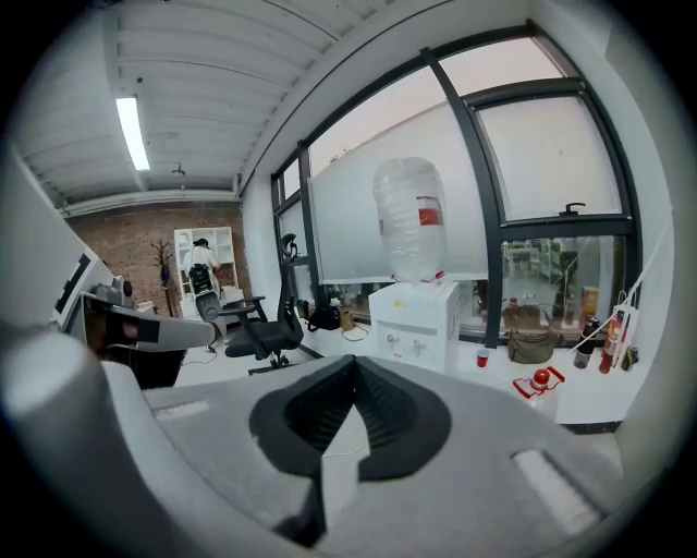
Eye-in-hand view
Prompt: Let me know the depth of the red cup at (481, 359). Roughly is fine.
Response: Somewhere near 0.7m.

Prompt: What's the depth to the spot at (384, 283)? Roughly is fine.
Response: The spot at (384, 283) sits about 1.4m away.

Prompt: From the viewpoint of this shot, is the spot at (298, 214) under 1m away? Return a boolean.
Response: False

